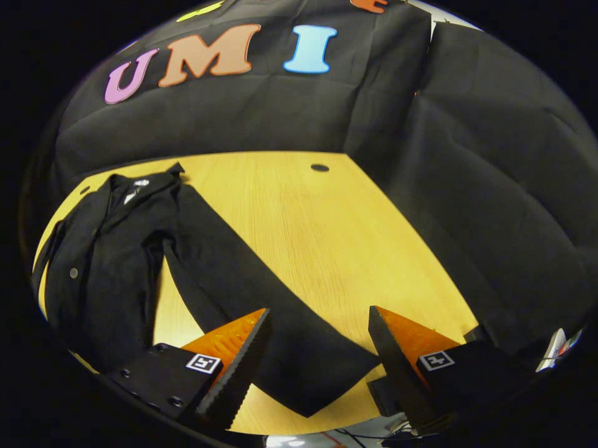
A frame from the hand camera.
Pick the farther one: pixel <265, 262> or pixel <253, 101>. pixel <253, 101>
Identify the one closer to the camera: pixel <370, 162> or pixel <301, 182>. pixel <301, 182>
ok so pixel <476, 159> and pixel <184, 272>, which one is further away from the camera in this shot pixel <476, 159>
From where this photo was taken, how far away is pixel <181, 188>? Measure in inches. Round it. 16
